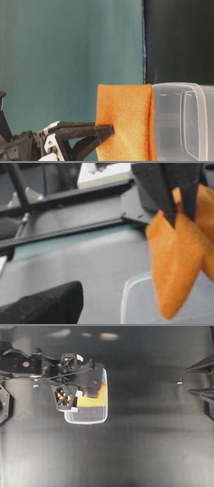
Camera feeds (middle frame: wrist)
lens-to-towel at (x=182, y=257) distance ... 35 cm
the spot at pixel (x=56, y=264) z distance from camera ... 67 cm
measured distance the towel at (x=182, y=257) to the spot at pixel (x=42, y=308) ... 24 cm
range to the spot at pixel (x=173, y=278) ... 36 cm
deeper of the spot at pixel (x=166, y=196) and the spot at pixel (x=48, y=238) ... The spot at pixel (x=48, y=238)
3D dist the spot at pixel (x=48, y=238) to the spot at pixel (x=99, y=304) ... 20 cm
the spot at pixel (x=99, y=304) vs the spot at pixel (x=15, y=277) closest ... The spot at pixel (x=99, y=304)
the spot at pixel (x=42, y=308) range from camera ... 12 cm
